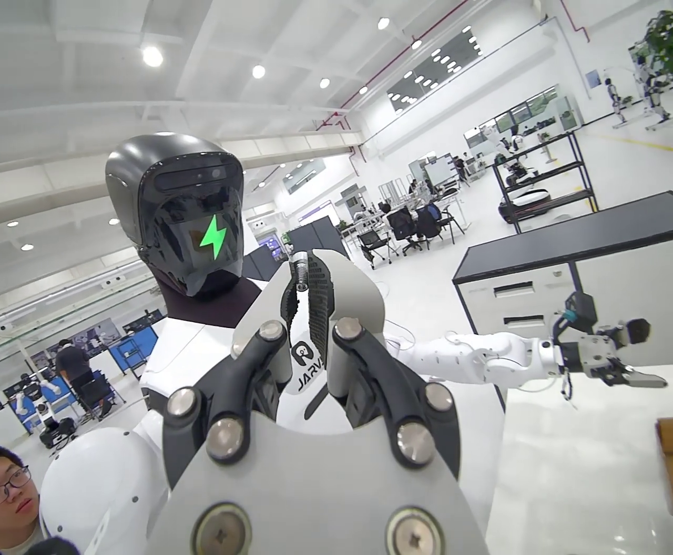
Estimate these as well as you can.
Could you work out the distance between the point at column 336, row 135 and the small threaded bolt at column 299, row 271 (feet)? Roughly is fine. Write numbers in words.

twenty-two feet

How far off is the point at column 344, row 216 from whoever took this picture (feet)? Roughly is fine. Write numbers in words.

eighteen feet

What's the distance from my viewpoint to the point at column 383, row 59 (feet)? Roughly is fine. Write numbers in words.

seventeen feet

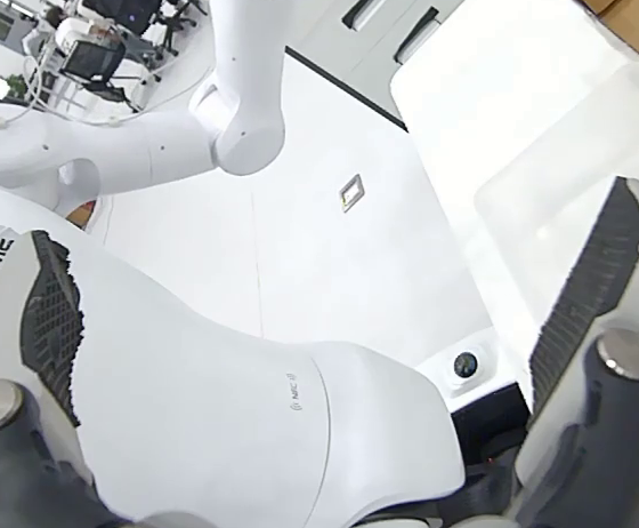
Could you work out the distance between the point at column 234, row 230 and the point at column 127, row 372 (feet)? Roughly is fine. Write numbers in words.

nine feet

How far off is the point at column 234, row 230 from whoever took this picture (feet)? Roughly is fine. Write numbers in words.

ten feet

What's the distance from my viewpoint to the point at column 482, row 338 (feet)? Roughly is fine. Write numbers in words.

four feet

